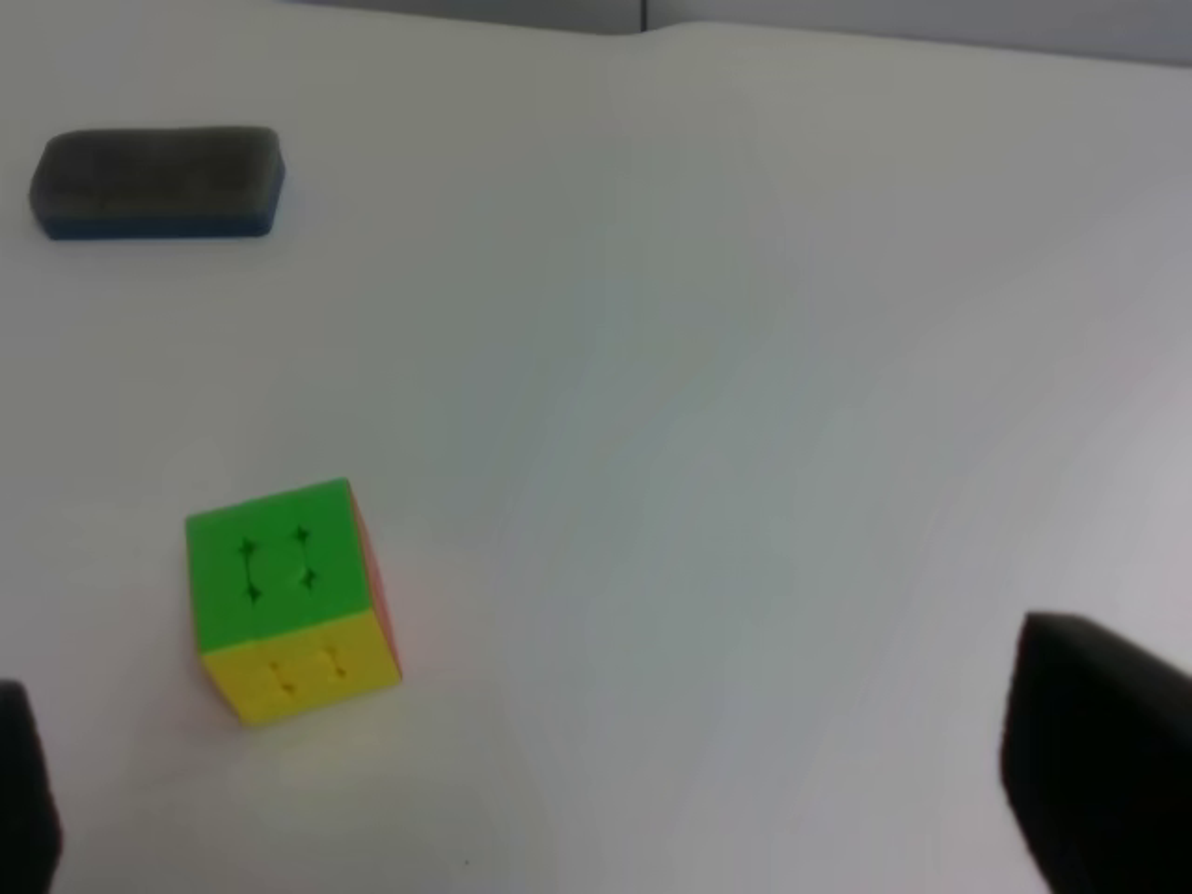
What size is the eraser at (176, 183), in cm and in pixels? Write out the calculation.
Physical size ≈ 11.6 cm
Edge pixels: (30, 186), (281, 181)
Size in pixels = √((281 - 30)² + (186 - 181)²) = 251 px
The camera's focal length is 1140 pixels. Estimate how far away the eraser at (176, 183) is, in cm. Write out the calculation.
Depth = focal length × physical size / size in pixels = 1140 × 11.6 / 251 = 52.7 cm
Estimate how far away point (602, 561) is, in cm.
42.5
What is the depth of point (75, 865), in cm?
36.2
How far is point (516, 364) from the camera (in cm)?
48.5
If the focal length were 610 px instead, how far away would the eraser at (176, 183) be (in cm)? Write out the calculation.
Depth = focal length × physical size / size in pixels = 610 × 11.6 / 251 = 28.2 cm
